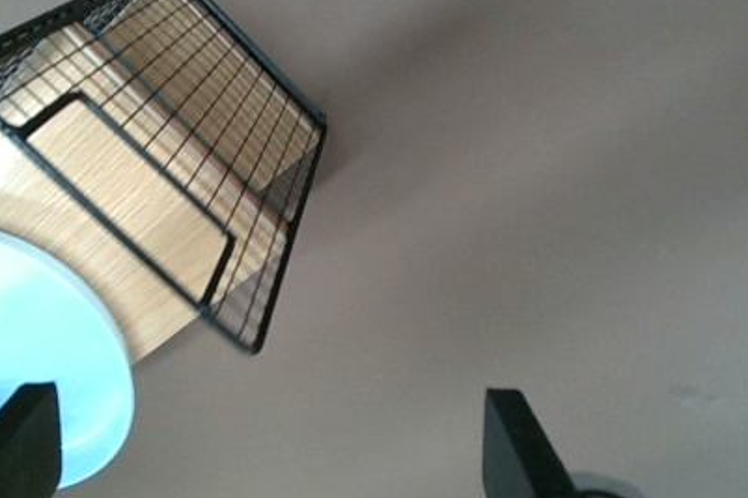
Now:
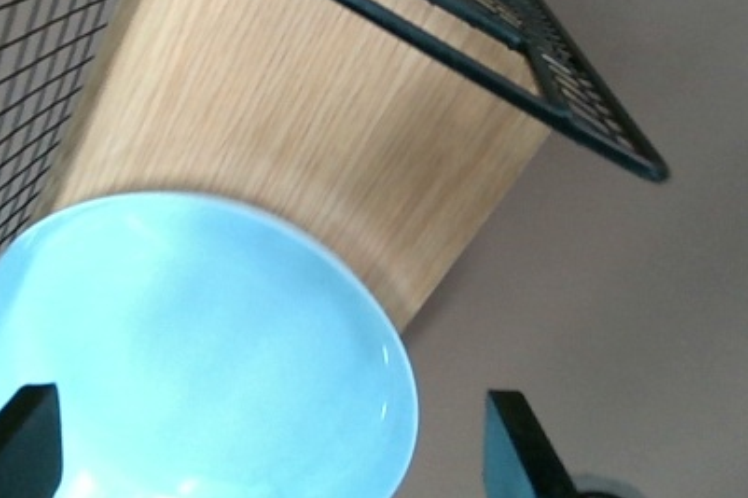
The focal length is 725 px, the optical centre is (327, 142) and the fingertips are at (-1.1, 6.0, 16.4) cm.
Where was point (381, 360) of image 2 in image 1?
[113, 382]
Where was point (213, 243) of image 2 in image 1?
[16, 279]
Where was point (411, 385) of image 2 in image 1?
[130, 404]
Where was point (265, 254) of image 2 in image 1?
[52, 292]
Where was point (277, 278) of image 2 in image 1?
[56, 310]
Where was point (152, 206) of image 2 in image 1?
out of view
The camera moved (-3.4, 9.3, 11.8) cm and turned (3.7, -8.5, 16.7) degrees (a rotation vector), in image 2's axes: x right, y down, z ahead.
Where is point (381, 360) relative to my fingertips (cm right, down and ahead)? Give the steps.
Same point in image 1: (113, 382)
Lens distortion: small
Without the rotation = (113, 382) rotated by (-3.7, 8.5, -16.7) degrees = (304, 464)
Parallax in y = 464 - 360 = 104 px
Pixels from centre = 464 - 142 = 322 px
Depth = (focal length × move down - pixels from centre × move ahead) / parallax = (725 × 9.3 - 322 × 11.8) / 104 = (6742.5 - 3799.6) / 104 = 2942.9 / 104 = 28.3 cm
Right of the camera = (x - centre x) × depth / focal length = (381 - 327) × 28.3 / 725 = 2.1 cm
Down from the camera = (y - centre y) × depth / focal length = (360 - 142) × 28.3 / 725 = 8.5 cm
Offset = (right, down, depth) - fingertips = (2.1, 8.5, 28.3) - (-1.1, 6.0, 16.4) = (3.2, 2.5, 11.9) cm
Would closing now pinch that exact spot? no
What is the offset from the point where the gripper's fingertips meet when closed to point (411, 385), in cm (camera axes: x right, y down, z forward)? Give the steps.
Same point in image 1: (130, 404)
Lens distortion: small
Without the rotation = (130, 404) rotated by (-3.7, 8.5, -16.7) degrees = (326, 482)
Parallax in y = 482 - 385 = 97 px
Pixels from centre = 482 - 142 = 340 px
Depth = (focal length × move down - pixels from centre × move ahead) / parallax = (725 × 9.3 - 340 × 11.8) / 97 = (6742.5 - 4012) / 97 = 2730.5 / 97 = 28.1 cm
Right of the camera = (x - centre x) × depth / focal length = (411 - 327) × 28.1 / 725 = 3.3 cm
Down from the camera = (y - centre y) × depth / focal length = (385 - 142) × 28.1 / 725 = 9.4 cm
Offset = (right, down, depth) - fingertips = (3.3, 9.4, 28.1) - (-1.1, 6.0, 16.4) = (4.4, 3.4, 11.7) cm
Would closing now pinch that exact spot? no
